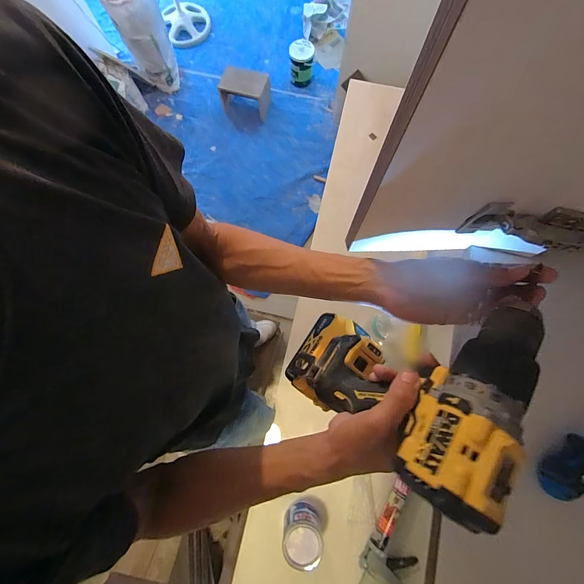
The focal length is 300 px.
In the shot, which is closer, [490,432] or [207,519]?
[490,432]

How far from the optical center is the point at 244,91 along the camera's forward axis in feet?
6.92

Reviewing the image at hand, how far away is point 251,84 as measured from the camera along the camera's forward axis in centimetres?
211.8

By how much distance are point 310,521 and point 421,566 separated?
0.35 m

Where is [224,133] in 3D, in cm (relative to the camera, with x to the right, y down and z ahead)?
(-49.6, -116.7, 222.1)

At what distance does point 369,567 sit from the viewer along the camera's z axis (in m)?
0.81

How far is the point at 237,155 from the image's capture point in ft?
7.14

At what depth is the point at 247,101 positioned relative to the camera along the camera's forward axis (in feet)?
7.35

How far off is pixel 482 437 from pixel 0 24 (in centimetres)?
37.0

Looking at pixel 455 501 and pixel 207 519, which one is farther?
pixel 207 519

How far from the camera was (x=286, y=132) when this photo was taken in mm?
2228

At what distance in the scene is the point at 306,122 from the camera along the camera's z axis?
2.21m

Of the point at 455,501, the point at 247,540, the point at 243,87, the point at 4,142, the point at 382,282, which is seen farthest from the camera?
the point at 243,87

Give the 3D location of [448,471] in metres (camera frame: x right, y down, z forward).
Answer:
(0.104, 0.119, 0.200)

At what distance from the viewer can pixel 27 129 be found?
15.8 centimetres

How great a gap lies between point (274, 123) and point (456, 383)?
2.42 meters

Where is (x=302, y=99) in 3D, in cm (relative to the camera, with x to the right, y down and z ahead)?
(8.0, -148.4, 232.1)

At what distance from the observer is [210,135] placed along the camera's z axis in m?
2.23

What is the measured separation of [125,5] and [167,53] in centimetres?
41.1

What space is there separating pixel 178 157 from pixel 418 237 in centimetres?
28.0

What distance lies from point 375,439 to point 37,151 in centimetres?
30.4

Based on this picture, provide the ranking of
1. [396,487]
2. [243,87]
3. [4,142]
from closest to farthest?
[4,142] < [396,487] < [243,87]

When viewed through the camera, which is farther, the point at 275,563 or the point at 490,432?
the point at 275,563
